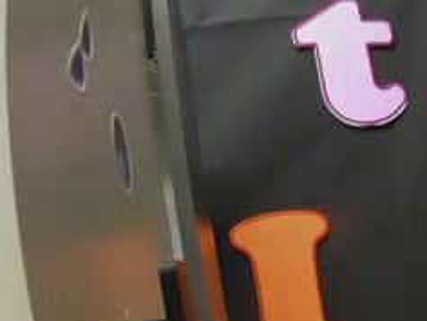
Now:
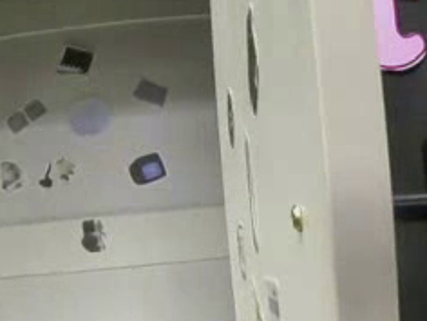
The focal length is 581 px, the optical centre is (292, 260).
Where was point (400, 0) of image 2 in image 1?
[374, 51]
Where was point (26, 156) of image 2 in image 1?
hidden
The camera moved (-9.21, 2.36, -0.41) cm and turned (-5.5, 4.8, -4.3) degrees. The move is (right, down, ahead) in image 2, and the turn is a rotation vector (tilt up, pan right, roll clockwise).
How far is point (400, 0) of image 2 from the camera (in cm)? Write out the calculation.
Same point in image 1: (374, 51)
Lens distortion: too large to triangulate
Estimated depth ≈ 92.7 cm
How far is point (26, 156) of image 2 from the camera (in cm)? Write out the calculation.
Same point in image 1: hidden, so can't triangulate
Estimated depth ≈ 66.8 cm
